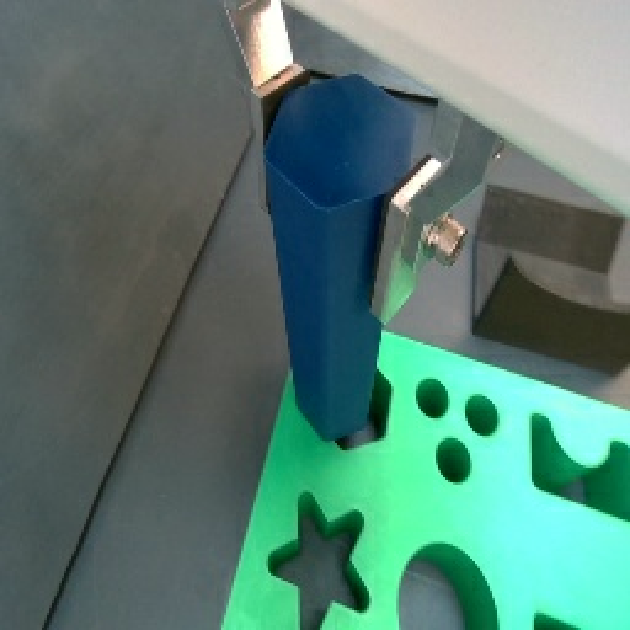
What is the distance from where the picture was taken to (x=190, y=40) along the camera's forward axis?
37.2 centimetres

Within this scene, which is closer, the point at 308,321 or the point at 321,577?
the point at 308,321

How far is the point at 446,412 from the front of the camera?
0.809ft

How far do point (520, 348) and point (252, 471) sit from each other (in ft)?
0.761

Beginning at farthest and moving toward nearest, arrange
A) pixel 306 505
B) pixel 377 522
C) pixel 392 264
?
pixel 306 505 → pixel 377 522 → pixel 392 264

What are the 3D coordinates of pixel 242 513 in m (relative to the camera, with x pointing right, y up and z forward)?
(-0.045, -0.102, 0.267)

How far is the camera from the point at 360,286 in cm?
14.6

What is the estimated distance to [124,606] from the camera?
0.794 feet

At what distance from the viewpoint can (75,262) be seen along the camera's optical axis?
0.270 m

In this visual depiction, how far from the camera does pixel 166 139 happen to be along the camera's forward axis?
0.339 meters

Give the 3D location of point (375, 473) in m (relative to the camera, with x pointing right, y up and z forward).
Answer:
(0.040, -0.070, 0.230)

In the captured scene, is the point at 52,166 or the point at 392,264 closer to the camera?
the point at 392,264

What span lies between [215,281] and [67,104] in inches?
5.81

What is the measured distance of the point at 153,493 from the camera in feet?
0.890

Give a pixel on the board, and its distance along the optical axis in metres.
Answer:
(468, 530), 0.217 metres

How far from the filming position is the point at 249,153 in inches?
16.49

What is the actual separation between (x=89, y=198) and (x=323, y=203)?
23.8 cm

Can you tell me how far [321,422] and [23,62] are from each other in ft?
0.880
